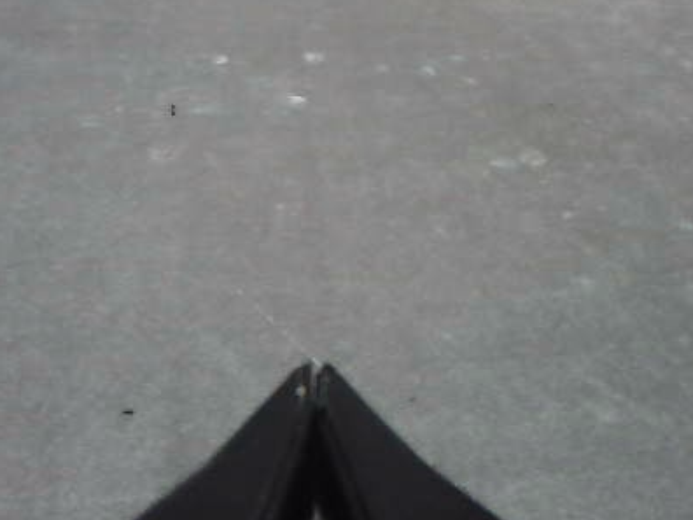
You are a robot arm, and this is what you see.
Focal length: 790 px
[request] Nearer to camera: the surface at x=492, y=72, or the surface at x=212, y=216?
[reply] The surface at x=212, y=216
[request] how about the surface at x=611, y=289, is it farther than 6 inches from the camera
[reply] Yes
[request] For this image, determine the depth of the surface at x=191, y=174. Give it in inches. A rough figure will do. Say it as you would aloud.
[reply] Seventeen inches
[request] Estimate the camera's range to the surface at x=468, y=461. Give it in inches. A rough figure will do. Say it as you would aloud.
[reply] Eleven inches
